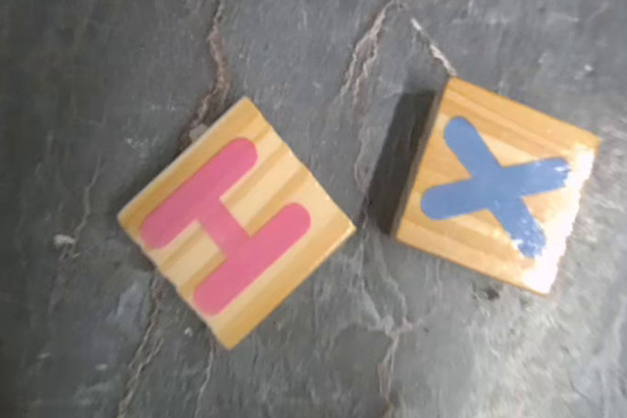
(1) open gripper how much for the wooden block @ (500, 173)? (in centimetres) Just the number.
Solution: 3.0
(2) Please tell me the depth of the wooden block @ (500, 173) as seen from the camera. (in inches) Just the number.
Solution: 4.4
